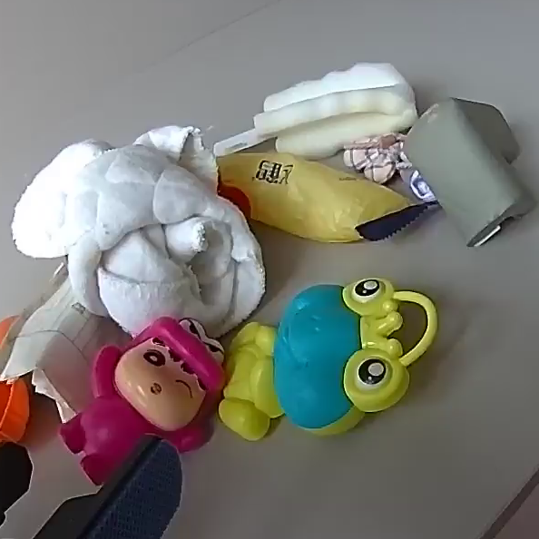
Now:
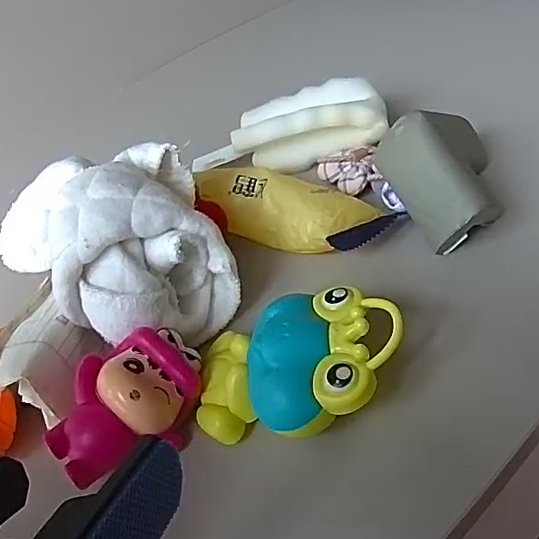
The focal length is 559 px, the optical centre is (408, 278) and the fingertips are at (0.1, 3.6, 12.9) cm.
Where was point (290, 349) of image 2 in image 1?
[320, 344]
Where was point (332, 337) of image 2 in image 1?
[364, 331]
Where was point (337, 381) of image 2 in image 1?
[369, 378]
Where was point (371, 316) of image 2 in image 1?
[404, 309]
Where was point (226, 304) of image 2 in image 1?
[249, 294]
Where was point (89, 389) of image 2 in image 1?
[107, 382]
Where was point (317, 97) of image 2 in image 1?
[343, 82]
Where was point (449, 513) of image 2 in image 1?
[484, 516]
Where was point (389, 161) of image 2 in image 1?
[420, 149]
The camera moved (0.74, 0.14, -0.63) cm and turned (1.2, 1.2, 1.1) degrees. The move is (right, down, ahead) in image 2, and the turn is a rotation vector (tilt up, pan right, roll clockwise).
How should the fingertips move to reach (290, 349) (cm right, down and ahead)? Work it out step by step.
Same point in image 1: (320, 344)
Lens distortion: too large to triangulate
Depth ≈ 17.5 cm
Right of the camera = (x - centre x) * depth / focal length = (290 - 408) * 17.5 / 559 = -3.7 cm
Down from the camera = (y - centre y) * depth / focal length = (349 - 278) * 17.5 / 559 = 2.2 cm
Offset = (right, down, depth) - fingertips = (-3.7, 2.2, 17.5) - (0.1, 3.6, 12.9) = (-3.8, -1.4, 4.6) cm
Between the fingers? no
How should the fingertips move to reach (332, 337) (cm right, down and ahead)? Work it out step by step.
Same point in image 1: (364, 331)
Lens distortion: small
With the camera's turn undone = (364, 331) rotated by (-1.2, -1.2, -1.1) degrees = (353, 344)
Disparity in x = 353 - 332 = 21 px
Pixels from centre = 353 - 408 = -55 px
Depth = (focal length * move right - pixels from centre * move ahead) / disparity = (559 * 0.74 - (-55) * (-0.63)) / 21 = (413.66 - 34.65) / 21 = 379.01 / 21 = 18.0 cm
Right of the camera = (x - centre x) * depth / focal length = (332 - 408) * 18.0 / 559 = -2.4 cm
Down from the camera = (y - centre y) * depth / focal length = (337 - 278) * 18.0 / 559 = 1.9 cm
Offset = (right, down, depth) - fingertips = (-2.4, 1.9, 18.0) - (0.1, 3.6, 12.9) = (-2.5, -1.7, 5.1) cm
Between the fingers? no
